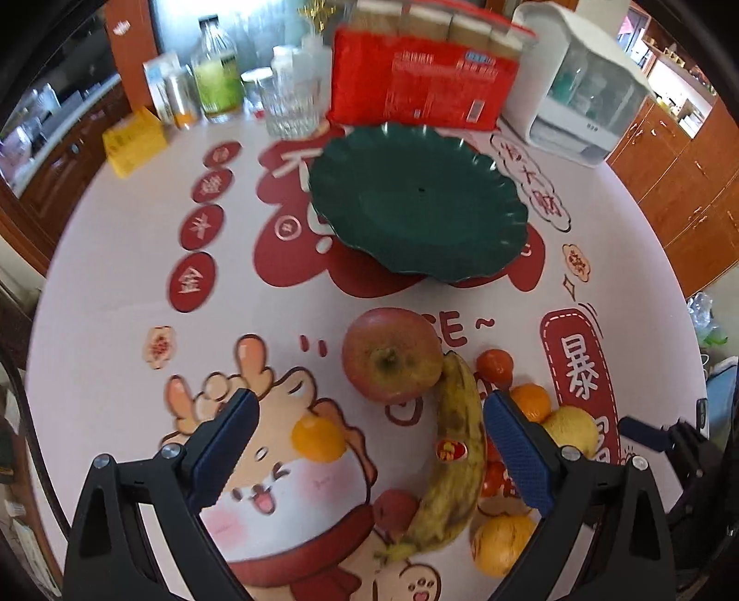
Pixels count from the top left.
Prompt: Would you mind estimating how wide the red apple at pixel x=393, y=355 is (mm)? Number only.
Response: 62

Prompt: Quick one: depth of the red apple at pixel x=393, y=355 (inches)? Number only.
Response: 6.4

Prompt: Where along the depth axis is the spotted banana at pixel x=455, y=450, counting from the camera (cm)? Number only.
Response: 15.9

